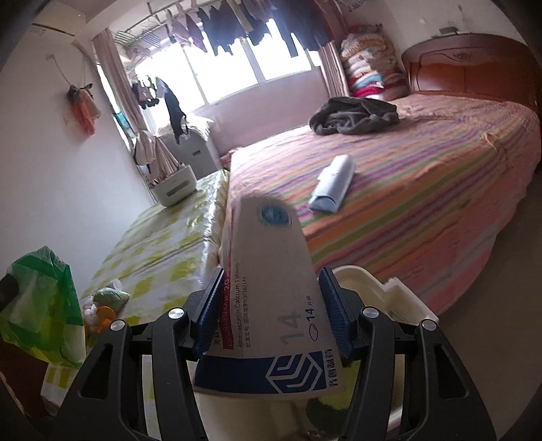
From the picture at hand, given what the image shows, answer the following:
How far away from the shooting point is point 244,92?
2299mm

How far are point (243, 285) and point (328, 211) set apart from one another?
10.01 inches

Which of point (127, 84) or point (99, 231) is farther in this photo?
point (127, 84)

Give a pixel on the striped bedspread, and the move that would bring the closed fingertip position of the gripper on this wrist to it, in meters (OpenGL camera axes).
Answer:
(440,204), offset (0.320, 0.071, -0.171)

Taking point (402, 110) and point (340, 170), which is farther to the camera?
point (402, 110)

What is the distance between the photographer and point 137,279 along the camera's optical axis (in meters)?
0.393

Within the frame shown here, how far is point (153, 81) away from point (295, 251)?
213.5 centimetres

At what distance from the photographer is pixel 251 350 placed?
0.075 metres

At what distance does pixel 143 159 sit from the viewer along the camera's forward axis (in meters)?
1.490

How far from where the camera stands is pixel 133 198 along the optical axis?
1.315 metres

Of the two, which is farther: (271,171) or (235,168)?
(235,168)

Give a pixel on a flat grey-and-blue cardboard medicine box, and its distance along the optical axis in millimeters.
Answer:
(271, 305), 88 millimeters

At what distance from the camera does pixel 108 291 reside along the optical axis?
29.1 cm

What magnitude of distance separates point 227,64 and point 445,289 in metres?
2.981

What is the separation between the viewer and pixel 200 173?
2124 mm

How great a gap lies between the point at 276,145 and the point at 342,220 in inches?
31.65

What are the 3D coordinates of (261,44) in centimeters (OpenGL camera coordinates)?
(-14.3, 234.4, -201.2)

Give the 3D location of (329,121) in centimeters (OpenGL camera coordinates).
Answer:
(25.9, 45.4, -84.3)

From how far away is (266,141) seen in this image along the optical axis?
1294 mm

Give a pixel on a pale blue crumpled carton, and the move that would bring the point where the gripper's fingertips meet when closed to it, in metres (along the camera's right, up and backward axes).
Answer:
(333, 185), offset (0.097, 0.096, -0.192)
